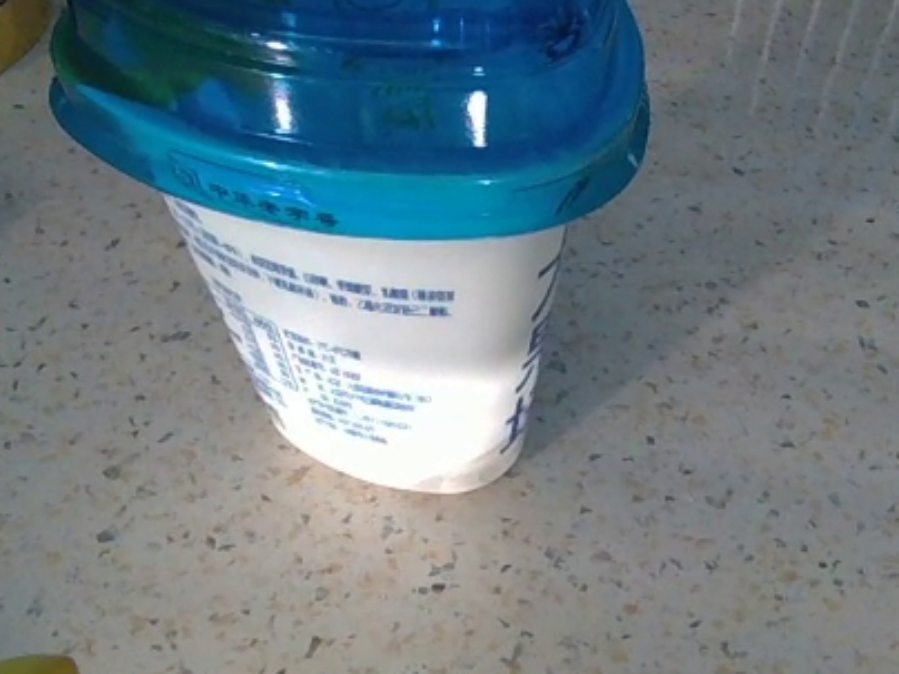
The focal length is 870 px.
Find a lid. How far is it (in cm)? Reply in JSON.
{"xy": [372, 34], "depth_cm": 11.7}
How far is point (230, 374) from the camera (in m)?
0.223
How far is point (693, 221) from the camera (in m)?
0.268
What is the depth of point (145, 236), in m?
0.259
